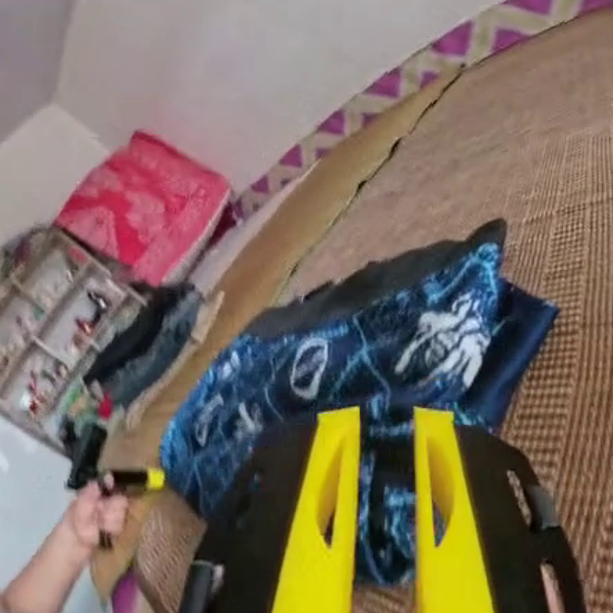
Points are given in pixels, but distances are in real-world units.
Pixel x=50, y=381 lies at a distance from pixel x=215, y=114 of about 2.1 m.
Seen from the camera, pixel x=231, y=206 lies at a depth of 3.0 m.
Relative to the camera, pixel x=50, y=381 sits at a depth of 2.5 m.
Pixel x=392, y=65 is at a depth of 1.7 m.
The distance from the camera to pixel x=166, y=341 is 1.0 m.
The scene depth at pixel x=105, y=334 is 2.8 m.
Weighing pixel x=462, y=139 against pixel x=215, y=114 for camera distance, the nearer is pixel x=462, y=139.
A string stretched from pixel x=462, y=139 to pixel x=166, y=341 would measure 0.8 m.
